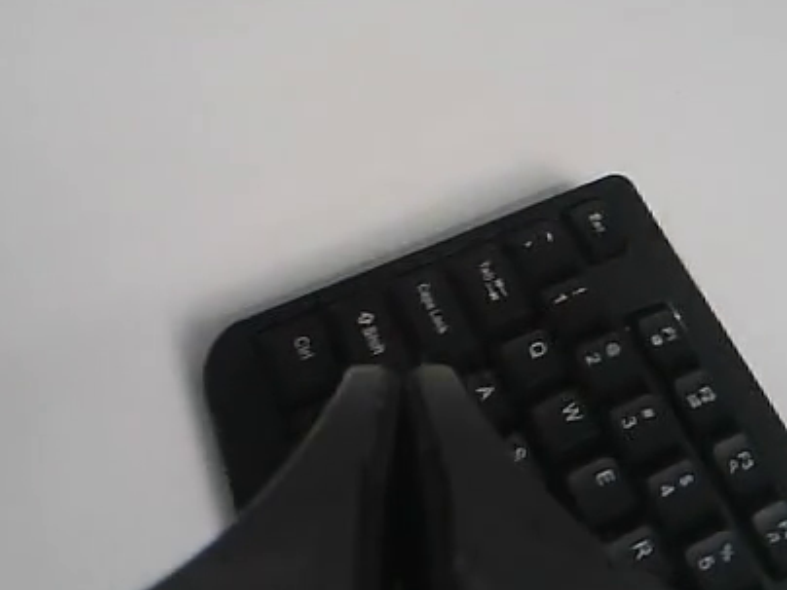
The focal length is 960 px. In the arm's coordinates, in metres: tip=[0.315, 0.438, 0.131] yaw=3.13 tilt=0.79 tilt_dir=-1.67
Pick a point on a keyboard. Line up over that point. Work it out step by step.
Keyboard: pixel (643, 435)
Going straight down, the gripper lands at: (329, 576)
Error right in the image ~ 0.081 m
Error up in the image ~ 0.036 m
Image right, in the arm's axes = (cos(yaw), sin(yaw)) = (cos(3.13), sin(3.13)) = (-1.000, 0.012)
Image up, in the arm's axes = (-sin(yaw), cos(yaw)) = (-0.012, -1.000)
Move = error right * image right + error up * image up = 0.081 * (-1.000, 0.012) + 0.036 * (-0.012, -1.000) = (-0.081, -0.035) m
New position = tip + move = (0.315, 0.438) + (-0.081, -0.035) = (0.234, 0.403) m
Length of the move = sqrt((-0.081)**2 + (-0.035)**2) = 0.088 m
Already lined up (within 0.02 m)? 0.088 >= 0.02, so no
